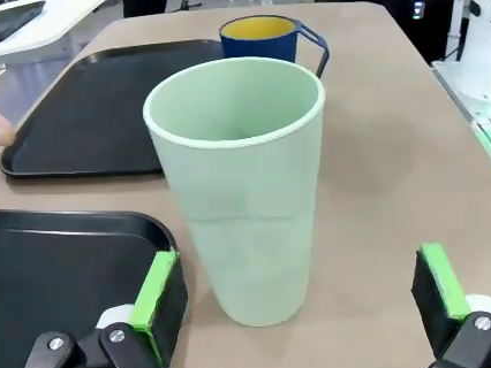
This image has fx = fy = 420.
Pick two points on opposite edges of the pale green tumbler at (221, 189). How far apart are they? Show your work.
Physical size: about 7.2 cm
Opposite edges: (168, 185), (314, 196)
Size in the image = sqrt((314 - 168)^2 + (196 - 185)^2) = 146 px
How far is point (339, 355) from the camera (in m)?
0.246
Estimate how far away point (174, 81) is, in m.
0.217
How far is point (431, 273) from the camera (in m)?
0.116
